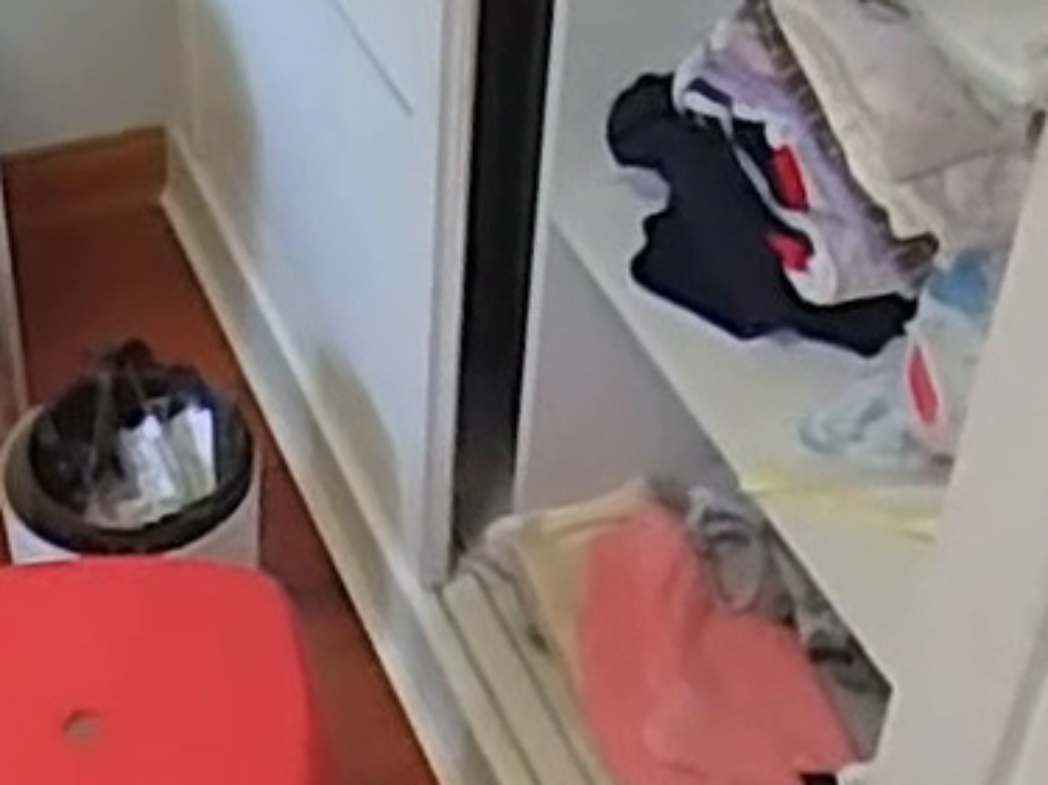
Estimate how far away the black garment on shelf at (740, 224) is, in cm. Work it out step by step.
Edges: (607, 141), (911, 316)
True size: about 23.7 cm
Size in pixels = sqrt((911 - 607)^2 + (316 - 141)^2) = 351 px
Focal length: about 1990 px
Depth = focal length * true size / size in pixels = 1990 * 23.7 / 351 = 134.4 cm
